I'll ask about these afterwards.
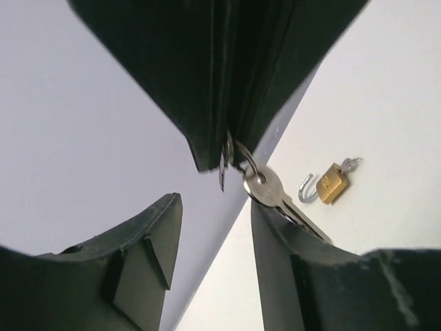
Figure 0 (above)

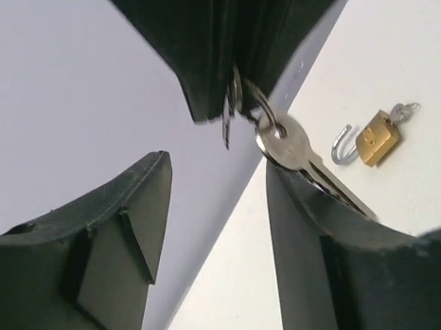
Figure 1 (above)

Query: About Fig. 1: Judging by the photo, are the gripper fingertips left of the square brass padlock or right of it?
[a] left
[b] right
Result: [a] left
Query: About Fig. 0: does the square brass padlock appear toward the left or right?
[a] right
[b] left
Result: [a] right
